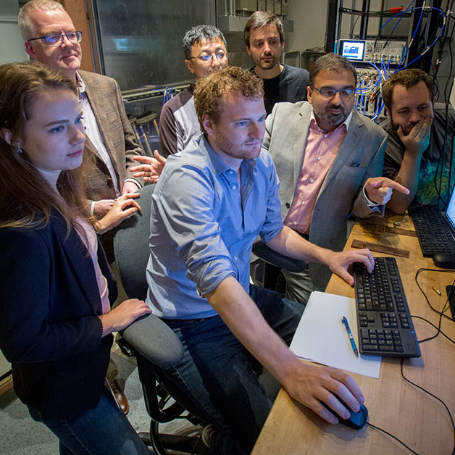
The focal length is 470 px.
The z-distance from the camera to the black keyboard seen at (384, 311) is 4.7 feet.
